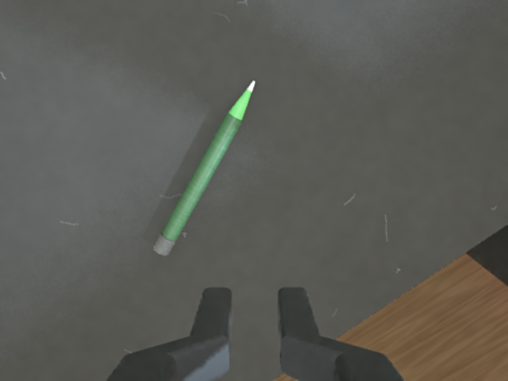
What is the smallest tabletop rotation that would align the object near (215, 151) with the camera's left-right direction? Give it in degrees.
60°
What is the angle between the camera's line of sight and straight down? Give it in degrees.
19°
